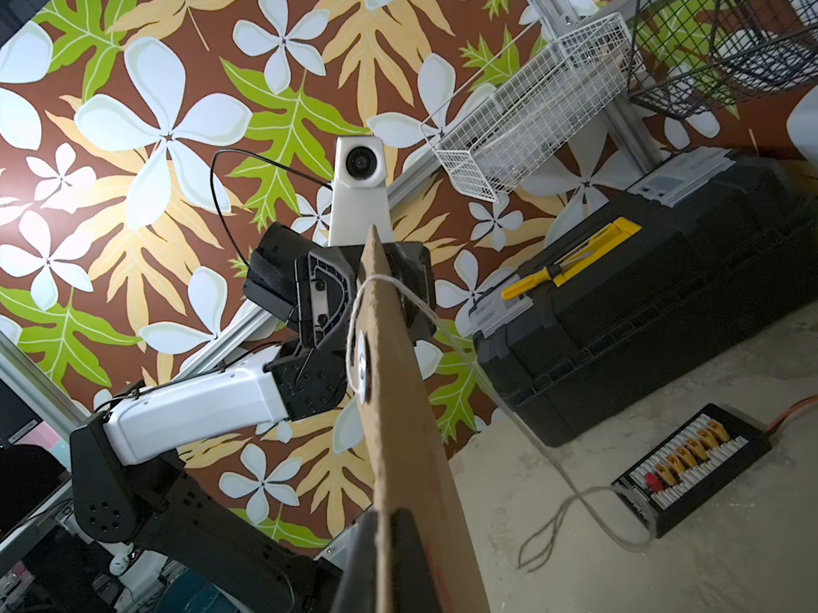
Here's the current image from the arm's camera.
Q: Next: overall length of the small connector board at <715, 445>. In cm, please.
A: approximately 12.2 cm
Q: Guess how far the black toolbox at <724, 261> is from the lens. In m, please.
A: approximately 0.496 m
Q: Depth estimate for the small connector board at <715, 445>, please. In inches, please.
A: approximately 17.6 in
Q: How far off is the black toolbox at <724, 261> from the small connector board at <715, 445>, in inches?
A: approximately 7.6 in
